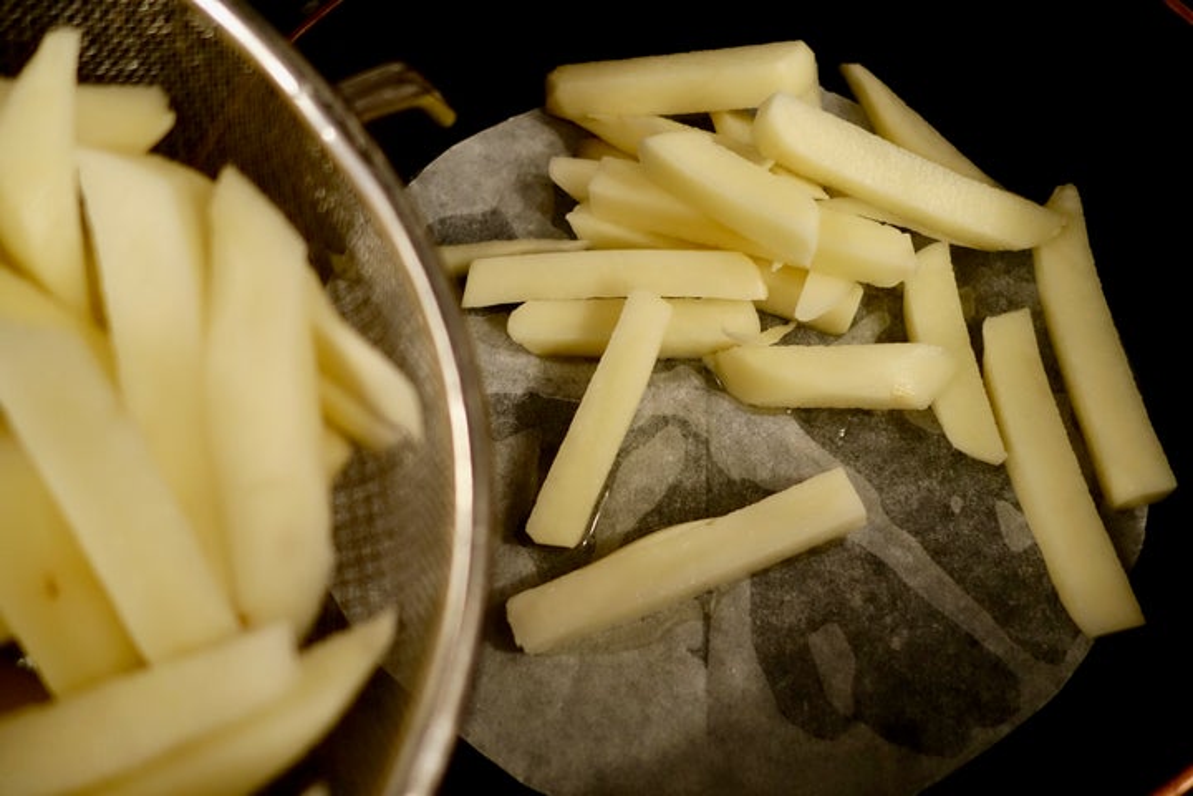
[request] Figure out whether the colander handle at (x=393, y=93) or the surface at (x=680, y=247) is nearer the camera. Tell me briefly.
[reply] Going with the colander handle at (x=393, y=93).
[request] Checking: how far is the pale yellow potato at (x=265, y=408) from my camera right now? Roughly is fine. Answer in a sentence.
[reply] I'd estimate 11 in.
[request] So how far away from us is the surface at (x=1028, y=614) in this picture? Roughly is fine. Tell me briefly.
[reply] 15 in.
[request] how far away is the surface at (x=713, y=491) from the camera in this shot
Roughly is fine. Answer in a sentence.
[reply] The camera is 15 in from the surface at (x=713, y=491).
